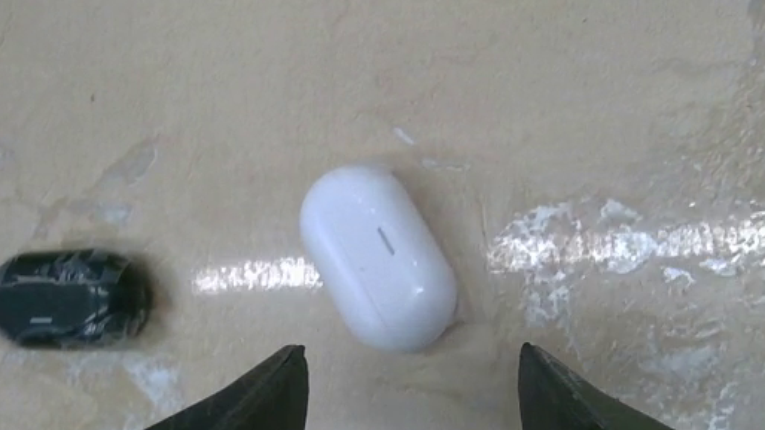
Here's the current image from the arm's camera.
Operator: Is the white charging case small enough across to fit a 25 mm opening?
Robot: no
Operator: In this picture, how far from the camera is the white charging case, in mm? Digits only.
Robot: 185
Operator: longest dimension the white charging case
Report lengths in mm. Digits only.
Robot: 65
